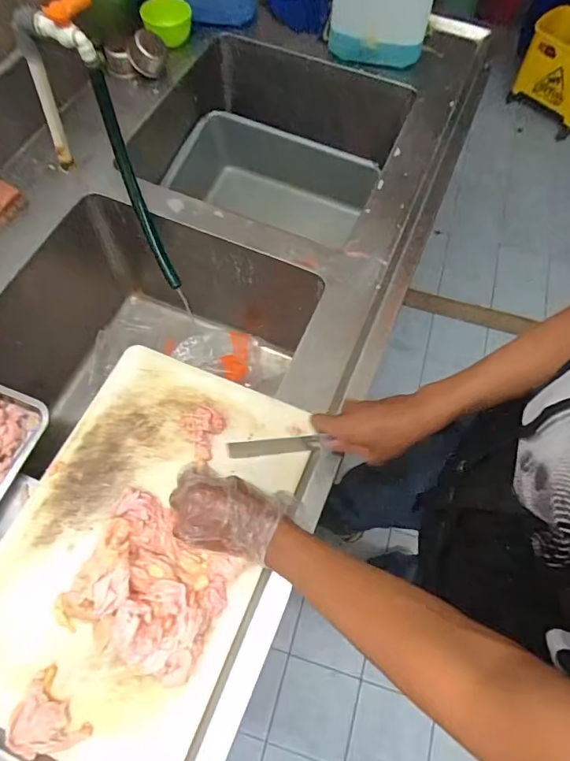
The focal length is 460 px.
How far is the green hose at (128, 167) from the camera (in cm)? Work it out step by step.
Edge pixels: (90, 67), (173, 290)
Actual span ~ 38.4 cm
Apparent span = sqrt((173 - 90)**2 + (290 - 67)**2) = 238 px
Distance from the camera = focal length * actual span / apparent span = 460 * 38.4 / 238 = 74.2 cm
